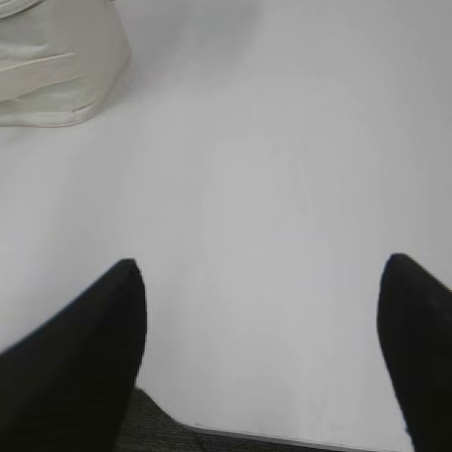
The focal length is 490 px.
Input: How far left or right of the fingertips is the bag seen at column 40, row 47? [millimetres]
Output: It comes to 171 mm left.
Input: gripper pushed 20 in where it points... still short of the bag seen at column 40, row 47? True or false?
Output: false
